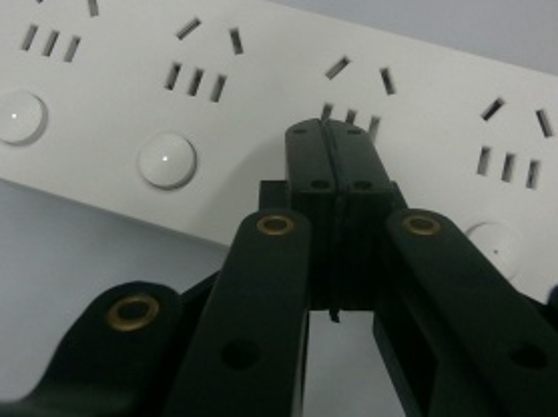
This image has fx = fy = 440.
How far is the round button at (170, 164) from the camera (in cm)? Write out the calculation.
Real size ~ 1.5 cm
Endpoints: (148, 142), (188, 182)
Size in the image = sqrt((188 - 148)**2 + (182 - 142)**2) = 57 px
Depth = focal length * real size / size in the image = 440 * 1.5 / 57 = 11.6 cm
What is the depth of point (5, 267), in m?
0.139
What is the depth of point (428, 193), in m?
0.111
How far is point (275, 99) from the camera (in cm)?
11.6
